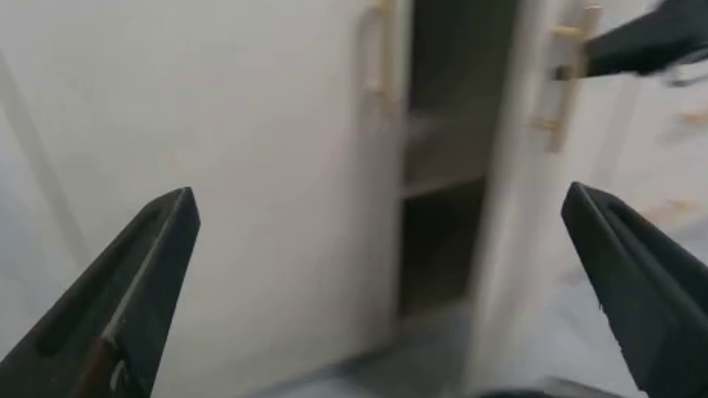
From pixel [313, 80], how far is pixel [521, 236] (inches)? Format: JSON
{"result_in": 12.9}
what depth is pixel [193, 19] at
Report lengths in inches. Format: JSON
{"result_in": 17.3}
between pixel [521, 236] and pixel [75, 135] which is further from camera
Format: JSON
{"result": "pixel [521, 236]"}
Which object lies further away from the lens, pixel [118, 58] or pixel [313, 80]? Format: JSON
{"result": "pixel [313, 80]"}
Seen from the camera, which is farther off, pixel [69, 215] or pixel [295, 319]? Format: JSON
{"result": "pixel [295, 319]"}
